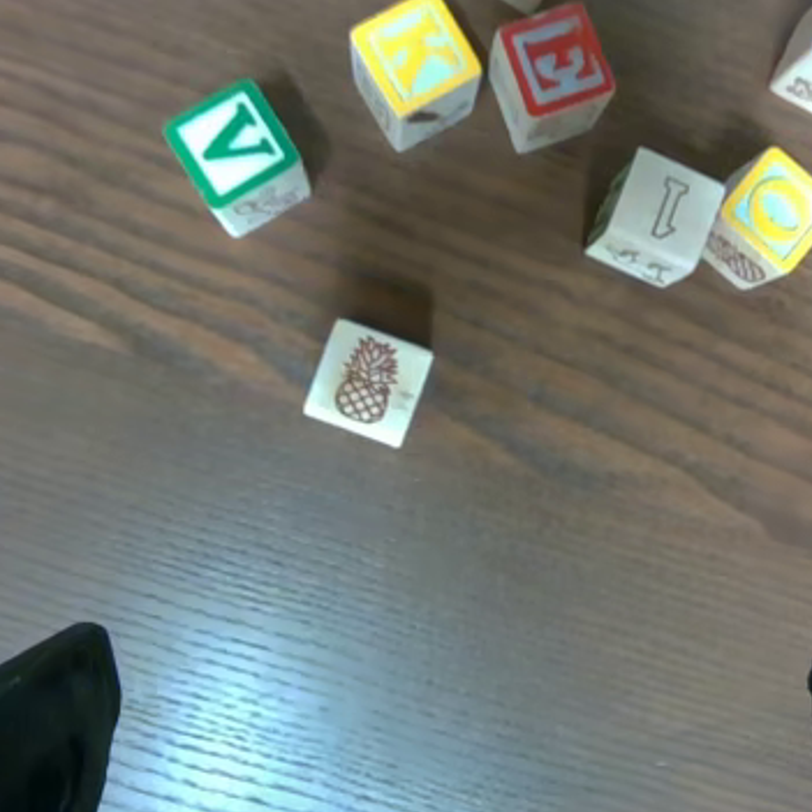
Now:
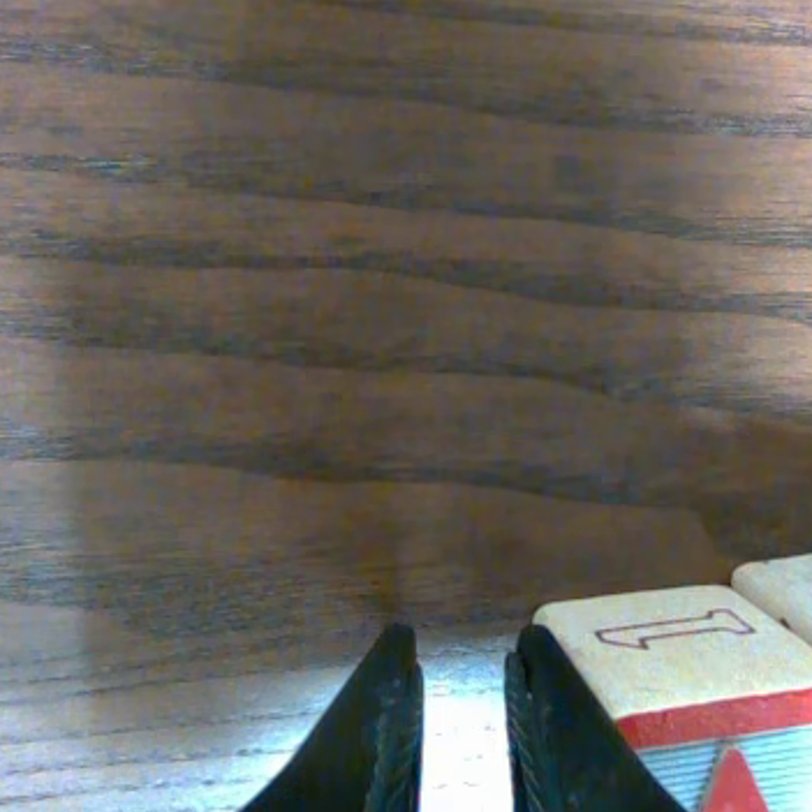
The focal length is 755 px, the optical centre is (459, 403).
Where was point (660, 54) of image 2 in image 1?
out of view
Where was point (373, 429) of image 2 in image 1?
out of view
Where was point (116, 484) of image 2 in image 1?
[781, 480]
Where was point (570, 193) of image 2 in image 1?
out of view
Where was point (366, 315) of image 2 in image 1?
out of view
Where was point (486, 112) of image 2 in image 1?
out of view
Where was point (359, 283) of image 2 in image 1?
out of view
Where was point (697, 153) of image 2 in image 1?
out of view
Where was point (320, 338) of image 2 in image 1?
out of view
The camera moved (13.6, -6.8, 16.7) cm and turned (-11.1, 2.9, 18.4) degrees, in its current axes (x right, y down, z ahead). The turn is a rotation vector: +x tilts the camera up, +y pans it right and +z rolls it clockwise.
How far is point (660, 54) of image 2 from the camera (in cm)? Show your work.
Same point in image 1: out of view, so can't triangulate
Depth ≈ 9.8 cm
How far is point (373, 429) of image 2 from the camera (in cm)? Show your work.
Same point in image 1: out of view, so can't triangulate
Depth ≈ 9.8 cm
